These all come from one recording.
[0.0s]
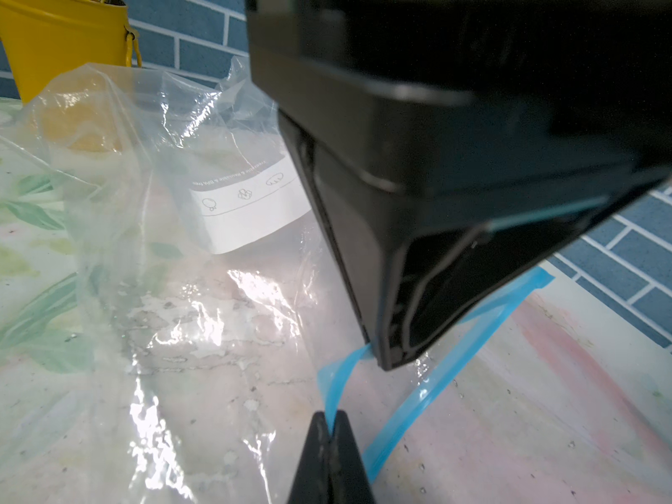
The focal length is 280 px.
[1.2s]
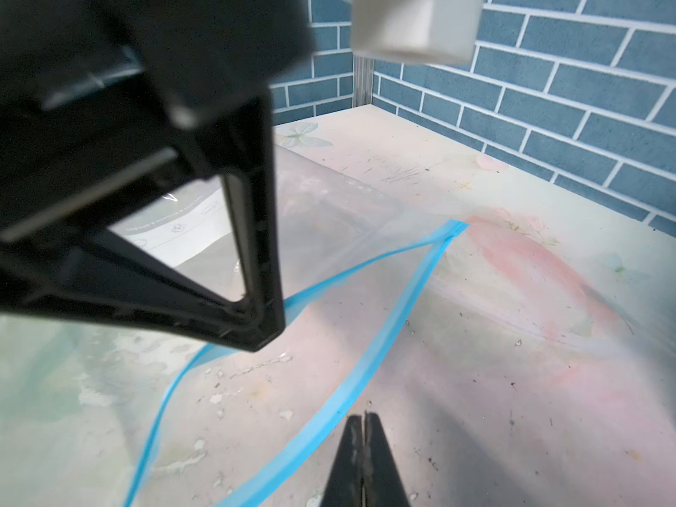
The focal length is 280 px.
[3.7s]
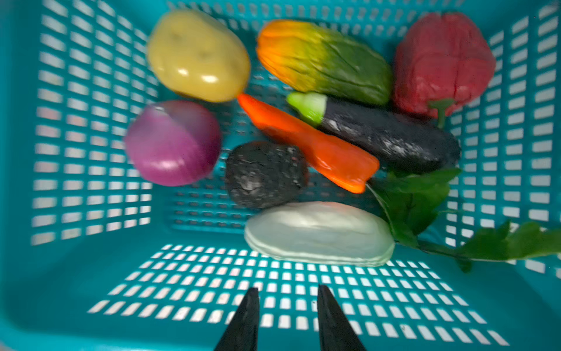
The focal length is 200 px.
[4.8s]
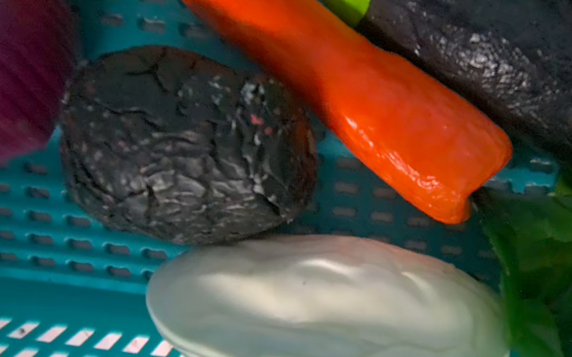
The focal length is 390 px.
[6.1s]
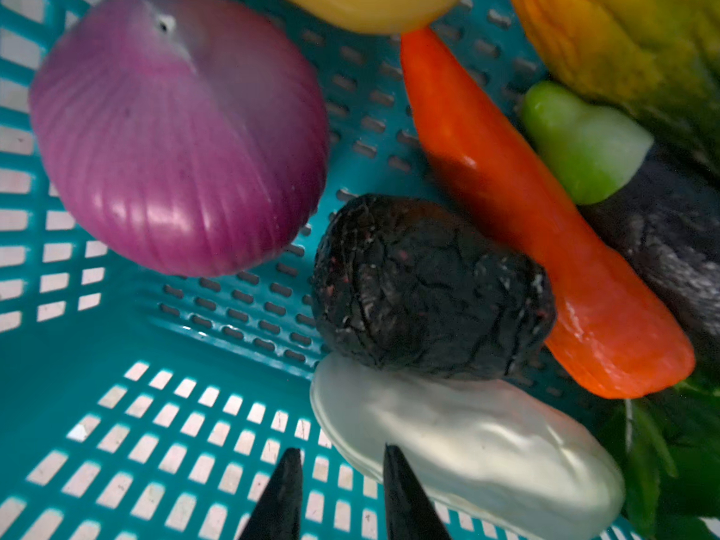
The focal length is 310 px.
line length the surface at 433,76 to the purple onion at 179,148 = 83 mm
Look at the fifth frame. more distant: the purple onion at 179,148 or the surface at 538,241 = the surface at 538,241
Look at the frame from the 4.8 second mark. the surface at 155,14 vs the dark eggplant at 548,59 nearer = the dark eggplant at 548,59
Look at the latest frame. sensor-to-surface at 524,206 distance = 100 mm
